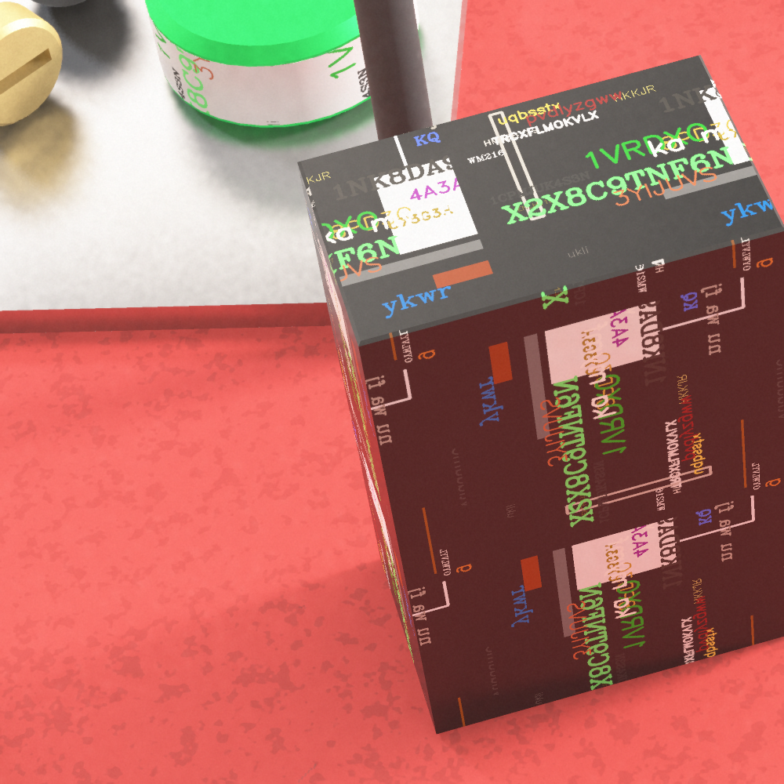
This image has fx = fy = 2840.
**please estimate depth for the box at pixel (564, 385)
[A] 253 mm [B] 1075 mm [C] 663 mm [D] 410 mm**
[C] 663 mm

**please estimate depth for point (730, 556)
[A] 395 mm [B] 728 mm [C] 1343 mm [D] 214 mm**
[B] 728 mm

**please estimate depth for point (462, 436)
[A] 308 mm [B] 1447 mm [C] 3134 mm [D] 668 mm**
[D] 668 mm

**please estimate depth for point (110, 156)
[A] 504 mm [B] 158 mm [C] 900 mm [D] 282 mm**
[C] 900 mm

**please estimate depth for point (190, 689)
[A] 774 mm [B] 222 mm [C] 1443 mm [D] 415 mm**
[A] 774 mm

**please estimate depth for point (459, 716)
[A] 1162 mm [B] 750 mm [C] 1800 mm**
[B] 750 mm

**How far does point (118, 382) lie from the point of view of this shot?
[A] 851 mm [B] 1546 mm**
[A] 851 mm

